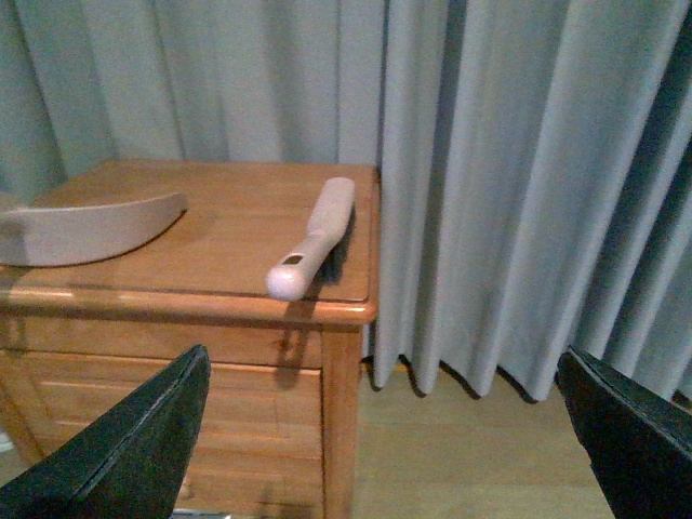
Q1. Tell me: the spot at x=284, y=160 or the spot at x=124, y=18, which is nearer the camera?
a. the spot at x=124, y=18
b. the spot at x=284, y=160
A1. a

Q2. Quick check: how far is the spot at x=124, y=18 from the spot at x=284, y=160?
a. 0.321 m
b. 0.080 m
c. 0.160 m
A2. a

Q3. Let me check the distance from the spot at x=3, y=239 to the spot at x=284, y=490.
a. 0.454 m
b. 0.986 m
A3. a

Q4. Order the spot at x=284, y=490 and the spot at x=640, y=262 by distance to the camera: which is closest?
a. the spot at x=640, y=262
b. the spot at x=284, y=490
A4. b

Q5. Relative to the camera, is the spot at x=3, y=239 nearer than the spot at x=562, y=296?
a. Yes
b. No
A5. a

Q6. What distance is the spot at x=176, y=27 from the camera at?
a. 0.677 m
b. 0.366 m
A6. a

